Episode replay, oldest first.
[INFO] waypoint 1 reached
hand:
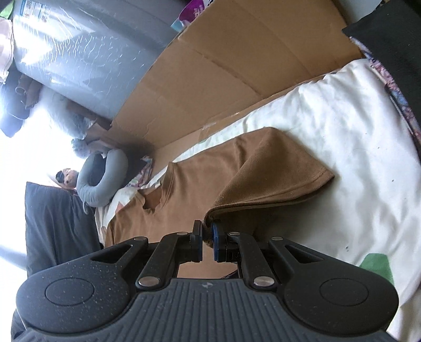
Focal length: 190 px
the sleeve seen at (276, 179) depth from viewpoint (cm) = 21.2
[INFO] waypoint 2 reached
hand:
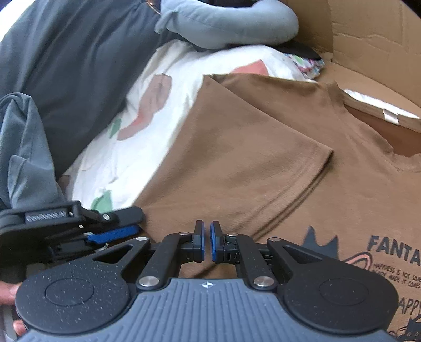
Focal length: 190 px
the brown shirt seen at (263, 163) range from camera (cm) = 20.8
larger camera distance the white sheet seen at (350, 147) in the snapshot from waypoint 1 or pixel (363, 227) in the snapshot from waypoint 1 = white sheet seen at (350, 147) in the snapshot from waypoint 1
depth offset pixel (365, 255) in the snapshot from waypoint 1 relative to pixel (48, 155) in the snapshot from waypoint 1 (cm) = -59.6
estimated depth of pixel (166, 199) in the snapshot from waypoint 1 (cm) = 47.7
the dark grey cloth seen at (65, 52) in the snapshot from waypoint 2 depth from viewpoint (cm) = 26.3
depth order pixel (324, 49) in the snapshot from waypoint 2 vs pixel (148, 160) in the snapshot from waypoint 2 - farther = pixel (324, 49) in the snapshot from waypoint 2
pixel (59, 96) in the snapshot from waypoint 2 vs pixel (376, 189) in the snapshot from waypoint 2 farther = pixel (59, 96) in the snapshot from waypoint 2
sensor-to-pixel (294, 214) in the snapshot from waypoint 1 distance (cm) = 21.8
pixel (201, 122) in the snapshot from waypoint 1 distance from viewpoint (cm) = 52.7
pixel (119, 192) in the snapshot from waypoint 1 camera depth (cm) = 67.5
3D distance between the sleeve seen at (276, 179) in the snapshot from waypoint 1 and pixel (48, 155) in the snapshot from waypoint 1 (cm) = 101.9
